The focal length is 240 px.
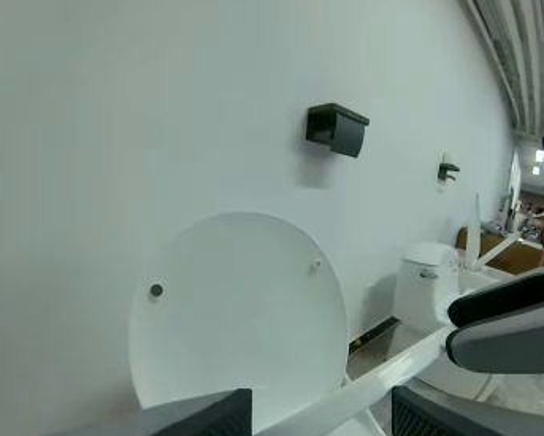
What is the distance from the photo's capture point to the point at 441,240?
62.56 inches

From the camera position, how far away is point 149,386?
0.861 ft

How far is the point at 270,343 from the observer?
0.35 meters

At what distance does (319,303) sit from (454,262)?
97.6 centimetres

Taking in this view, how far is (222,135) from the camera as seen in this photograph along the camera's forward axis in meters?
0.60

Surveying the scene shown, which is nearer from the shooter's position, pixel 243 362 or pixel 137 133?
pixel 243 362

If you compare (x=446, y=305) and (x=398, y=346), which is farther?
(x=398, y=346)

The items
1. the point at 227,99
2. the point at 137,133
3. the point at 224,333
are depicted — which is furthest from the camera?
the point at 227,99

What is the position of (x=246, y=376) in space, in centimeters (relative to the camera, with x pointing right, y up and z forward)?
(-5.0, -24.7, 33.0)

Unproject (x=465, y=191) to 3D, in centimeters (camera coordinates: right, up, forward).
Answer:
(169.0, 32.6, 174.8)

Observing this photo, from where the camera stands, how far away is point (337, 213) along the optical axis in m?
0.86

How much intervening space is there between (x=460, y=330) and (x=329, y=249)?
31.01 inches

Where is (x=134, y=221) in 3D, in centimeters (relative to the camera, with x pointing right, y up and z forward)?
(-30.1, 0.2, 51.1)

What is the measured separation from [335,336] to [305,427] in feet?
1.20

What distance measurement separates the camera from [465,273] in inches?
49.14

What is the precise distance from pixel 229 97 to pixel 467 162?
2.02 m

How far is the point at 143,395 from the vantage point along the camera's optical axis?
0.834 feet

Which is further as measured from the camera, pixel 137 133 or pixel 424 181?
pixel 424 181

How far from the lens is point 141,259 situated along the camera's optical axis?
0.53 m

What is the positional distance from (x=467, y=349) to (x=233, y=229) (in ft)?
1.00

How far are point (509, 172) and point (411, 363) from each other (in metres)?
5.58

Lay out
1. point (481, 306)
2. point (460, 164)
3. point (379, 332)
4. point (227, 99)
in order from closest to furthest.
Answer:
point (481, 306) → point (227, 99) → point (379, 332) → point (460, 164)

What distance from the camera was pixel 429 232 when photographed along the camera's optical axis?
55.20 inches
